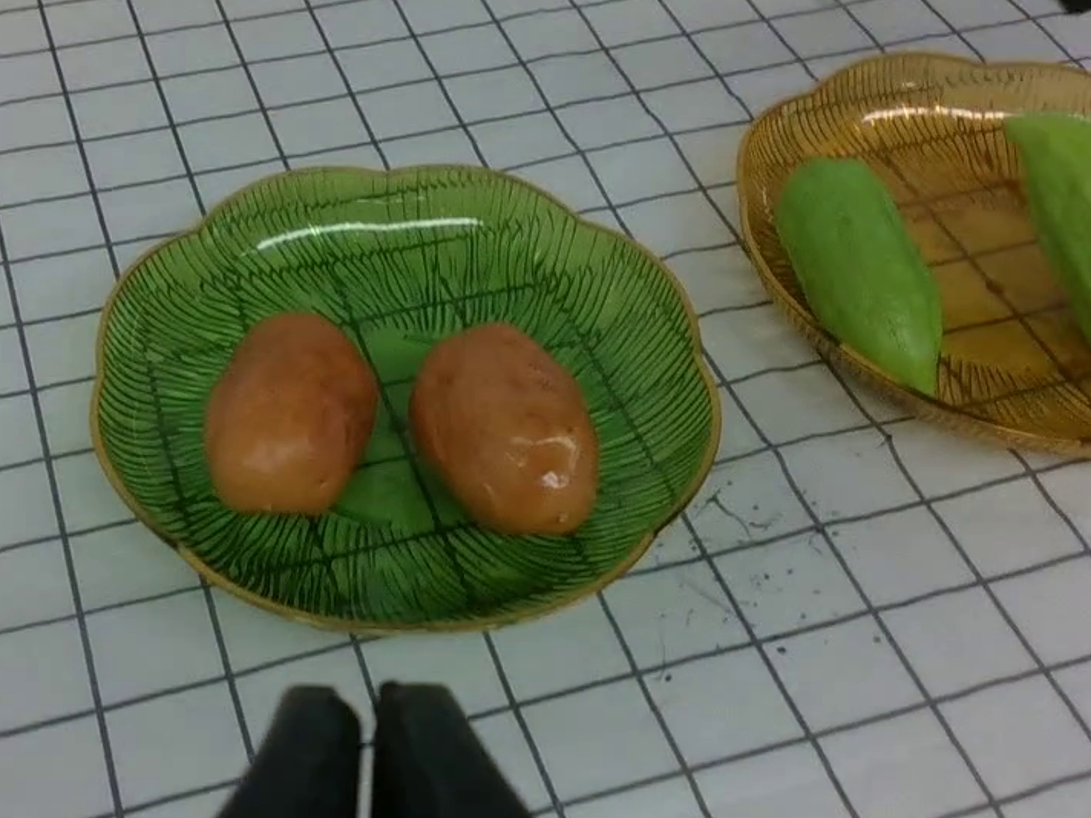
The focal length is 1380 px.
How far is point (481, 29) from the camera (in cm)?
74.8
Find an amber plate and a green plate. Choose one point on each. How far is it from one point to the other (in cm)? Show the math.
Amber plate: at (907, 112), depth ≈ 67.8 cm
Green plate: at (417, 253), depth ≈ 61.6 cm
Gap in the image plane ≈ 25.4 cm
Depth gap = 67.8 - 61.6 = 6.2 cm
Total distance = √(gap in the image plane² + depth gap²) = √(25.4² + 6.2²) = 26.1 cm
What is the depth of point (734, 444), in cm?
57.0
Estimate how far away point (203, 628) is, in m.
0.514
